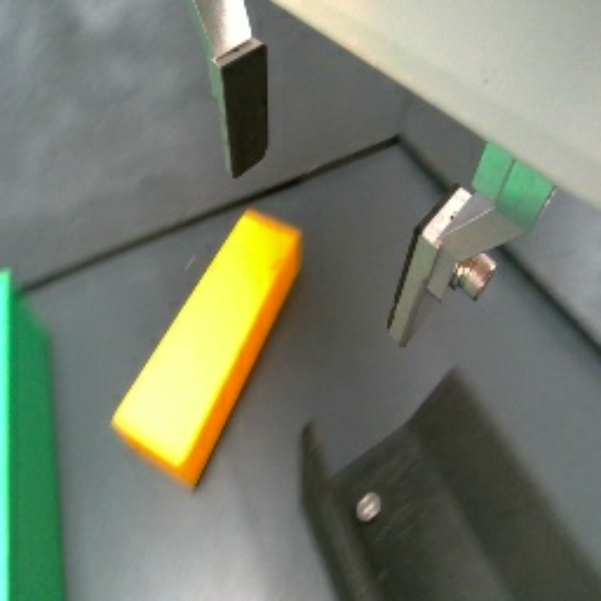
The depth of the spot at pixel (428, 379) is 25.5 centimetres.
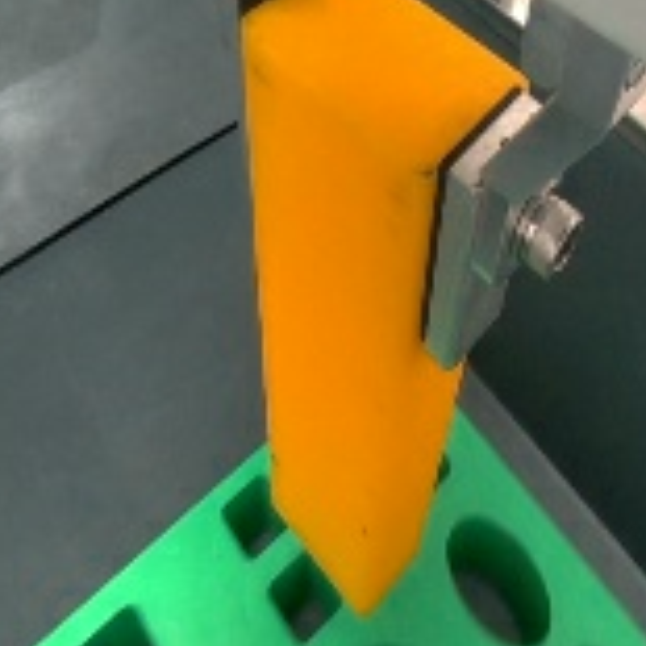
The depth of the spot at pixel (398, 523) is 20.8 centimetres.
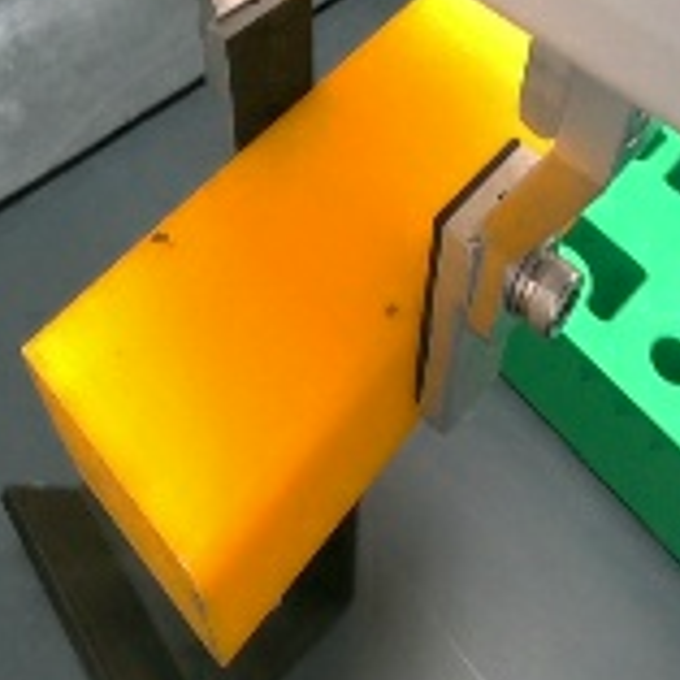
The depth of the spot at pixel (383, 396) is 13.3 centimetres.
